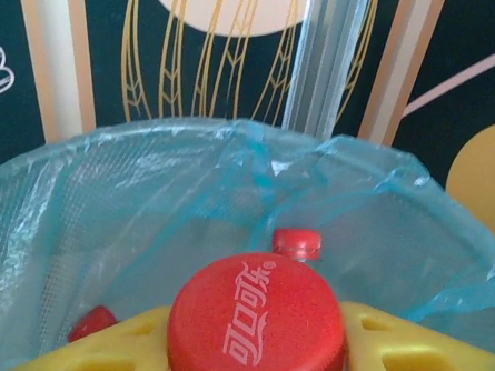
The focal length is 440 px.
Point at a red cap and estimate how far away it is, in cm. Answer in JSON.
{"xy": [255, 322], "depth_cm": 7.5}
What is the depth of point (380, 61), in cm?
41.6
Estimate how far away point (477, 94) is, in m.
0.344
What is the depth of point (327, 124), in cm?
48.6
